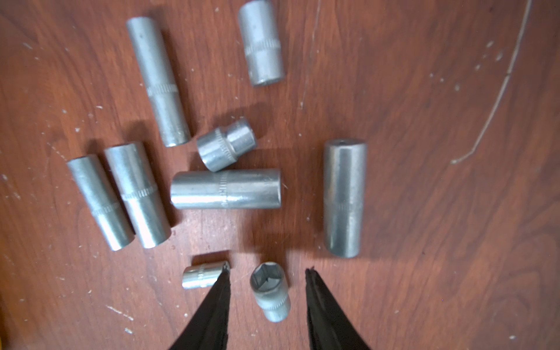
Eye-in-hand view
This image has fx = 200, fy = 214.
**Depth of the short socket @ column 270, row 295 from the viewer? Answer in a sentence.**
Along the camera's viewing axis, the short socket @ column 270, row 295 is 93 millimeters out.

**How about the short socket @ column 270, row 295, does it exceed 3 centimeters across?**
No.

